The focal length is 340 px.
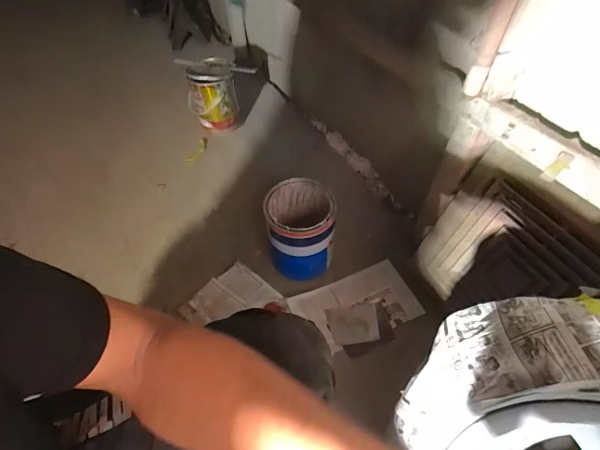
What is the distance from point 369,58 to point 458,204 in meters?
0.775

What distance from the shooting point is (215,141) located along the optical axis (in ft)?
3.936

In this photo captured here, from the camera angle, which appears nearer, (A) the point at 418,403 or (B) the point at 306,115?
(A) the point at 418,403

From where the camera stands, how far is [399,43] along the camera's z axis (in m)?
1.178

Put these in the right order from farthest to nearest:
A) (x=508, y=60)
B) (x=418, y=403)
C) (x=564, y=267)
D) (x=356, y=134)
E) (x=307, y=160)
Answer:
(x=356, y=134)
(x=307, y=160)
(x=564, y=267)
(x=508, y=60)
(x=418, y=403)

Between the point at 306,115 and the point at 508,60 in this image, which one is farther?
the point at 306,115

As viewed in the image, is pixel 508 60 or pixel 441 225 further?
pixel 441 225

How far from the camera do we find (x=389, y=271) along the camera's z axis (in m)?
0.867

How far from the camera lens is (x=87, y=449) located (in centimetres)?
31.7

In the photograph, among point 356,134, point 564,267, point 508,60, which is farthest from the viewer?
point 356,134

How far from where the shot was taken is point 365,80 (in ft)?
4.254

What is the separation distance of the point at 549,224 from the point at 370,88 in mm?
910

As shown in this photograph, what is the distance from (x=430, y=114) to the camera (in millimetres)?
811

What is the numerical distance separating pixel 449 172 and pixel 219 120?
80.5cm

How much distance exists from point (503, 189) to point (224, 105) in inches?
35.11

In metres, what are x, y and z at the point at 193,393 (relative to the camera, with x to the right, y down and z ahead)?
(-0.075, 0.119, 0.243)

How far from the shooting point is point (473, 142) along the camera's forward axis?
0.640 metres

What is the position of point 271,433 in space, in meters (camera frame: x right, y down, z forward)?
(-0.019, 0.140, 0.231)

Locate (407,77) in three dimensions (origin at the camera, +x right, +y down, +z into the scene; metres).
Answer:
(0.389, -0.531, 1.242)

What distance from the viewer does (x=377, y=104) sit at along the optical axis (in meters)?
1.356

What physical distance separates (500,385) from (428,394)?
0.096m

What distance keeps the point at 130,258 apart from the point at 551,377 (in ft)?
2.758

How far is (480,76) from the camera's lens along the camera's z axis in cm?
53.4
